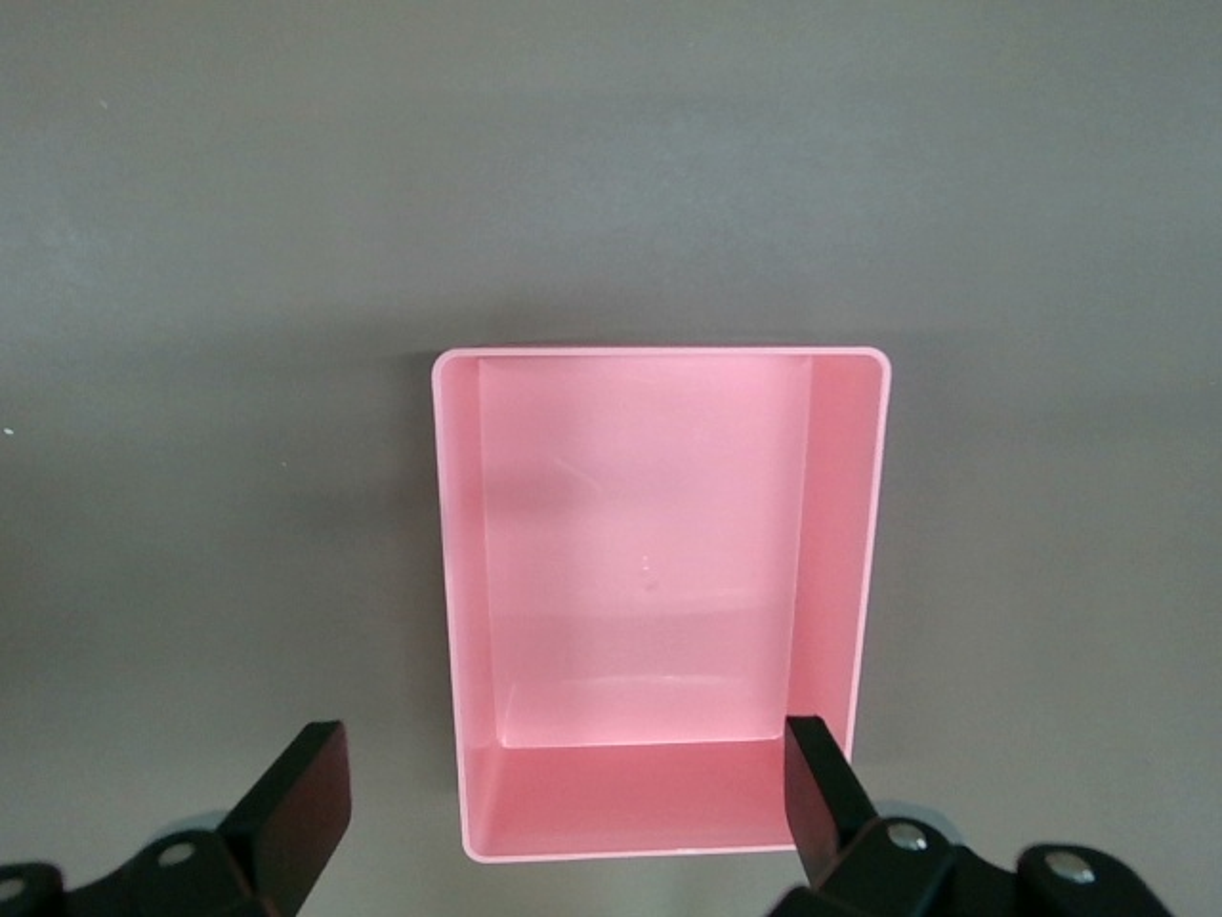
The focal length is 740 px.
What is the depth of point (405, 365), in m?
0.471
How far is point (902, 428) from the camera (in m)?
0.499
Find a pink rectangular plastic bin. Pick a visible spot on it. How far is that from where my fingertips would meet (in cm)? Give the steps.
Where the fingertips would meet: at (566, 730), depth ~ 16.4 cm
Pink rectangular plastic bin: at (659, 507), depth ~ 50.6 cm
Ahead = object depth - fingertip depth = 50.6 - 16.4 = 34.2 cm
Right of the fingertips ~ 4.1 cm
Down from the fingertips ~ -2.9 cm
Distance = sqrt(ahead**2 + right**2 + down**2) = sqrt(34.2**2 + 4.1**2 + (-2.9)**2) = 34.6 cm
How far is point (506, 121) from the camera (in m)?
0.436
